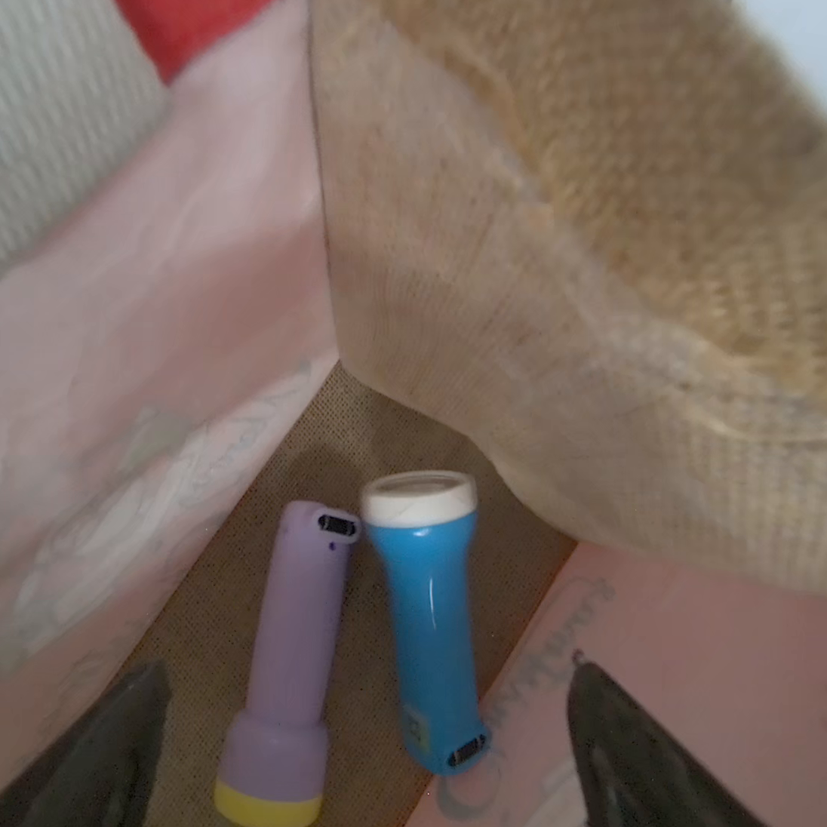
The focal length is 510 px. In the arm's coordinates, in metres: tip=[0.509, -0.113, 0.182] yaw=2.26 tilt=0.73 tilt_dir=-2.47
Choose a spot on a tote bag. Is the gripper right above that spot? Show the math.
Tote bag: pixel (745, 287)
Spot straight below the gripper: (361, 591)
Offset right in the image ≈ 0.047 m
Offset up in the image ≈ 0.053 m
Image right, in the arm's axes = (cos(yaw), sin(yaw)) = (cos(2.26), sin(2.26)) = (-0.636, 0.772)
Image up, in the arm's axes = (-sin(yaw), cos(yaw)) = (-0.772, -0.636)
Move = offset right × image right + offset up × image up = 0.047 × (-0.636, 0.772) + 0.053 × (-0.772, -0.636) = (-0.071, 0.003) m
Target = tip + move = (0.509, -0.113) + (-0.071, 0.003) = (0.438, -0.110) m
Distance to move = √((-0.071)² + 0.003²) = 0.071 m
Lined up (within 0.02 m)? 0.071 ≥ 0.02, so no
